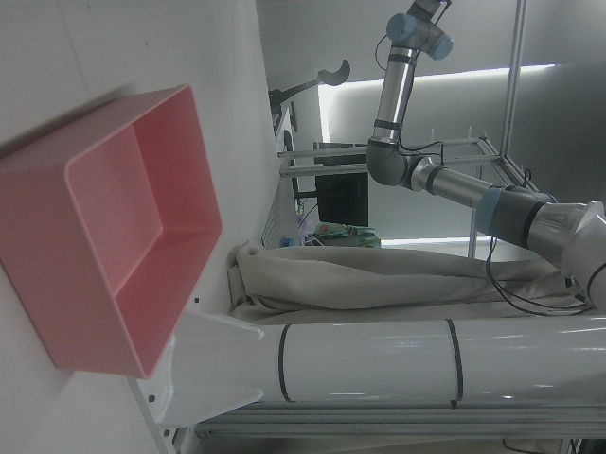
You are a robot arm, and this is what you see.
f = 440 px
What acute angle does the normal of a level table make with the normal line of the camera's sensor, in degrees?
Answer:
Approximately 83°
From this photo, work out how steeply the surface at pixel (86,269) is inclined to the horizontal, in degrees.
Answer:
Approximately 88°
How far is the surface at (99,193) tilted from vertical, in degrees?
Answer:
Approximately 90°
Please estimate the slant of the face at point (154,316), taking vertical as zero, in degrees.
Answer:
Approximately 1°
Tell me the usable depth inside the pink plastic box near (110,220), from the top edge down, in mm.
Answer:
Approximately 97 millimeters
